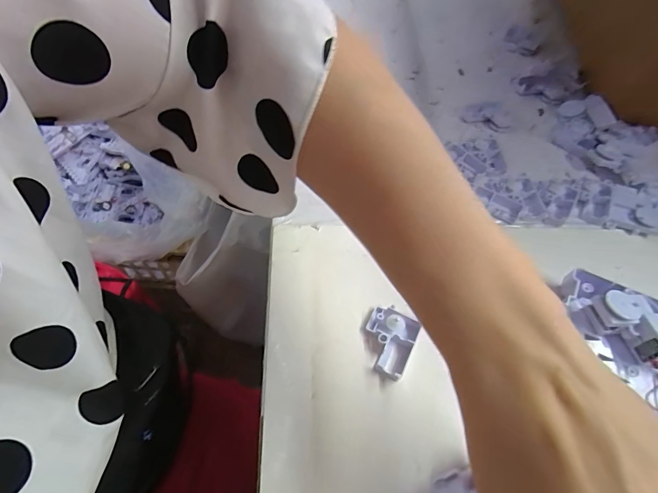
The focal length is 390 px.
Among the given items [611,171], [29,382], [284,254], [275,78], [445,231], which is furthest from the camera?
[611,171]

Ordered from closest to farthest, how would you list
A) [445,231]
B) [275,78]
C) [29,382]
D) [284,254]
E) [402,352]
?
[445,231] → [275,78] → [29,382] → [402,352] → [284,254]

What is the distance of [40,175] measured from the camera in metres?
0.20

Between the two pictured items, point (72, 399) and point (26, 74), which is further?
point (72, 399)

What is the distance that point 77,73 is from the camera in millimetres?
180

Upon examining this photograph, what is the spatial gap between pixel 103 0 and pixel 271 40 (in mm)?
75

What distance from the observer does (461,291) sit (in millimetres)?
160

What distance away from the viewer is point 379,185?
17.4cm

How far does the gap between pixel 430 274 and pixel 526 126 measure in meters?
0.36

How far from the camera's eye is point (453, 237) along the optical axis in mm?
164

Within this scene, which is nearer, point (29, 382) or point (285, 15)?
point (285, 15)

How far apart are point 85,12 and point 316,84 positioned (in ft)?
0.35

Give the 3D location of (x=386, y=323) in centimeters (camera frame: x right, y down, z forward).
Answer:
(4.0, 5.6, 28.2)

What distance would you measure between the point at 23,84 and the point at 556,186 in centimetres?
40.7

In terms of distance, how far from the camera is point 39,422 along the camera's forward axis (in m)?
0.22

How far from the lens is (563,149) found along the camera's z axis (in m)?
0.42

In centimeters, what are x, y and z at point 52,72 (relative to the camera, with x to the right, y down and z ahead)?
(-13.3, -8.3, 17.5)

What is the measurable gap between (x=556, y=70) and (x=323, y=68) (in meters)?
0.43

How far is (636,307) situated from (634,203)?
0.14 metres

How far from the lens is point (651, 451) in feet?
0.47

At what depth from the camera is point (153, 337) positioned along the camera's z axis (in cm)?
37.5

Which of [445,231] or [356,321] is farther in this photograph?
[356,321]

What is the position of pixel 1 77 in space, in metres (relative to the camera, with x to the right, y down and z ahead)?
(-0.146, -0.075, 0.161)
